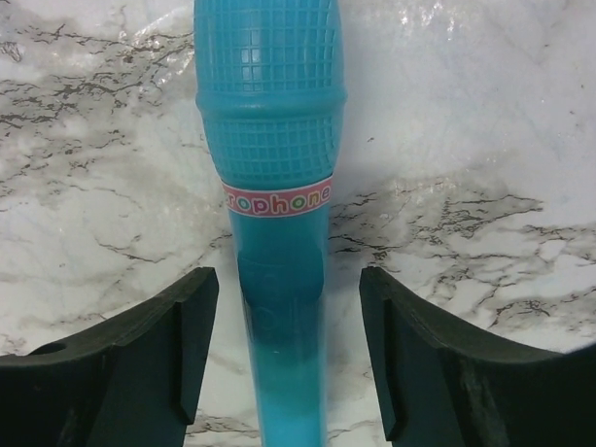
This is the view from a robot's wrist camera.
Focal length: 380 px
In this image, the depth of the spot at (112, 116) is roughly 15 cm.
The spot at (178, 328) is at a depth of 10 cm.
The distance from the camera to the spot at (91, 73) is 14 cm.
